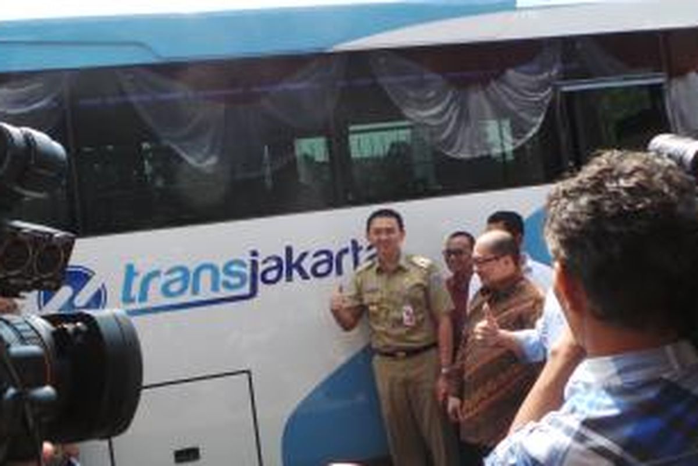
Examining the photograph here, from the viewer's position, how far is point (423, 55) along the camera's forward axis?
8.06 metres

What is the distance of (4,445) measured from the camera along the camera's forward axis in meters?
2.02

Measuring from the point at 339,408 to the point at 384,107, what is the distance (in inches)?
77.7

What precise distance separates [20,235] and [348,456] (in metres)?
5.65

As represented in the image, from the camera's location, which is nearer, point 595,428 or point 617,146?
point 595,428

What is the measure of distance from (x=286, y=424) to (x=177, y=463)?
0.74 m

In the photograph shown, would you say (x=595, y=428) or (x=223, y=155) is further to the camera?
(x=223, y=155)

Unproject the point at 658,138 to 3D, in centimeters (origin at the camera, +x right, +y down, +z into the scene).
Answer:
(63, -19, 246)

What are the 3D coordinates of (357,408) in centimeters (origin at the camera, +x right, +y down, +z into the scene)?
(5, 111, 768)

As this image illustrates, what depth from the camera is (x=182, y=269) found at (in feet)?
23.5

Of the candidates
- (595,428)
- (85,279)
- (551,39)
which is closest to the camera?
(595,428)

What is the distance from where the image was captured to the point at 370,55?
7.92m

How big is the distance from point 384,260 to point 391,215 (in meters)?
0.29

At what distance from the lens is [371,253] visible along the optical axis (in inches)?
302

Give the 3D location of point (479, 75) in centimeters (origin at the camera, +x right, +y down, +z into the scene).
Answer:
(89, -107, 823)

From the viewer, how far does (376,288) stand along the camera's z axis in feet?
24.8

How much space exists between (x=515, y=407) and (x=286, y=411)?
210 cm

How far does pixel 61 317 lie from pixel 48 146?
41cm

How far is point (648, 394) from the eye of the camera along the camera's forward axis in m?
1.96

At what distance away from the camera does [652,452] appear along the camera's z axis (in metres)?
1.91

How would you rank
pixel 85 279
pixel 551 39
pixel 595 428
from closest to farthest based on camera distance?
pixel 595 428 → pixel 85 279 → pixel 551 39

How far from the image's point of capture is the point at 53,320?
2438 mm
